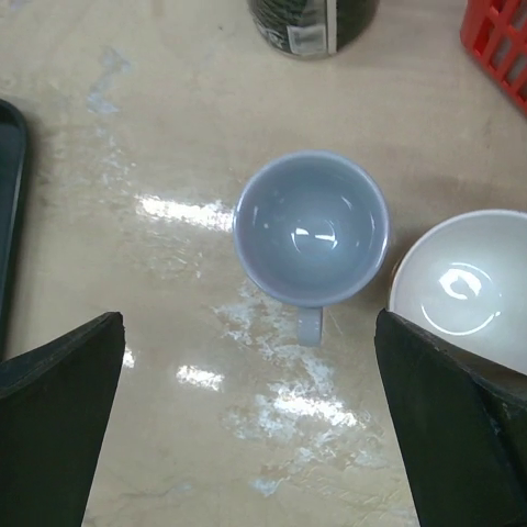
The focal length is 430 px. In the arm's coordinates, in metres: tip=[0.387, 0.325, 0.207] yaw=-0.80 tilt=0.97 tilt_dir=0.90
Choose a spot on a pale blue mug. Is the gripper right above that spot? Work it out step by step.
Pale blue mug: pixel (310, 228)
Where the gripper would land: (298, 311)
Error right in the picture ≈ 0.012 m
Error up in the picture ≈ 0.060 m
Picture right, in the arm's axes = (cos(yaw), sin(yaw)) = (cos(-0.80), sin(-0.80)) = (0.697, -0.717)
Picture up, in the arm's axes = (-sin(yaw), cos(yaw)) = (0.717, 0.697)
Move = error right * picture right + error up * picture up = 0.012 * (0.697, -0.717) + 0.060 * (0.717, 0.697) = (0.051, 0.033) m
Goal = tip + move = (0.387, 0.325) + (0.051, 0.033) = (0.438, 0.358) m
Distance to move = sqrt(0.051^2 + 0.033^2) = 0.061 m
Lined up (within 0.02 m)? 0.061 >= 0.02, so no
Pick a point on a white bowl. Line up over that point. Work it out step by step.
White bowl: pixel (491, 288)
Where the gripper would land: (298, 311)
Error right in the picture ≈ 0.136 m
Error up in the picture ≈ 0.016 m
Picture right, in the arm's axes = (cos(yaw), sin(yaw)) = (cos(-0.80), sin(-0.80)) = (0.697, -0.717)
Picture up, in the arm's axes = (-sin(yaw), cos(yaw)) = (0.717, 0.697)
Move = error right * picture right + error up * picture up = 0.136 * (0.697, -0.717) + 0.016 * (0.717, 0.697) = (0.106, -0.086) m
Goal = tip + move = (0.387, 0.325) + (0.106, -0.086) = (0.493, 0.239) m
Distance to move = sqrt(0.106^2 + (-0.086)^2) = 0.136 m
Lined up before the move (within 0.02 m)? 0.136 >= 0.02, so no
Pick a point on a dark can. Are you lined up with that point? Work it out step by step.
Dark can: pixel (313, 22)
Where the gripper would land: (298, 311)
Error right in the picture ≈ 0.018 m
Error up in the picture ≈ 0.190 m
Picture right, in the arm's axes = (cos(yaw), sin(yaw)) = (cos(-0.80), sin(-0.80)) = (0.697, -0.717)
Picture up, in the arm's axes = (-sin(yaw), cos(yaw)) = (0.717, 0.697)
Move = error right * picture right + error up * picture up = 0.018 * (0.697, -0.717) + 0.190 * (0.717, 0.697) = (0.149, 0.120) m
Goal = tip + move = (0.387, 0.325) + (0.149, 0.120) = (0.536, 0.445) m
Distance to move = sqrt(0.149^2 + 0.120^2) = 0.191 m
Lined up (within 0.02 m)? 0.191 >= 0.02, so no
